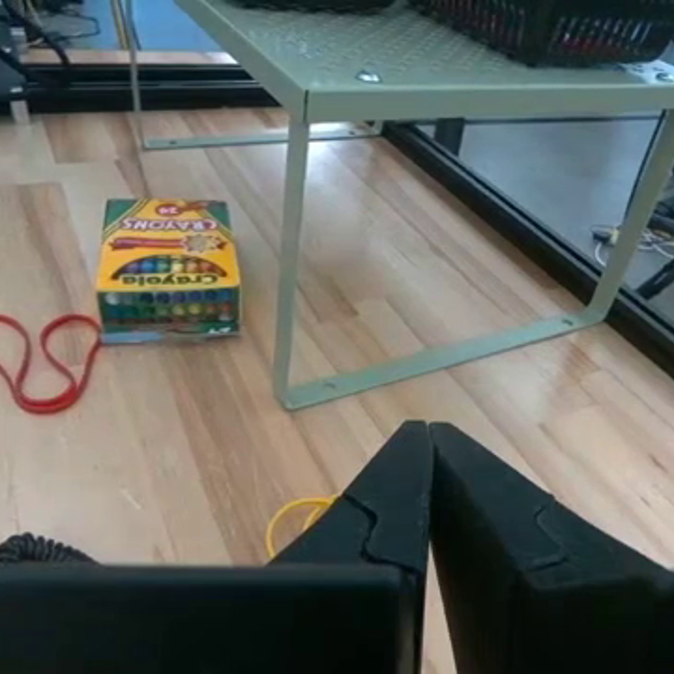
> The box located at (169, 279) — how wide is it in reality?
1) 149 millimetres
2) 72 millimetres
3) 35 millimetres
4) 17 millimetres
2)
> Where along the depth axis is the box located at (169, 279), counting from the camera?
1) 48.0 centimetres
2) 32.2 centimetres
2)
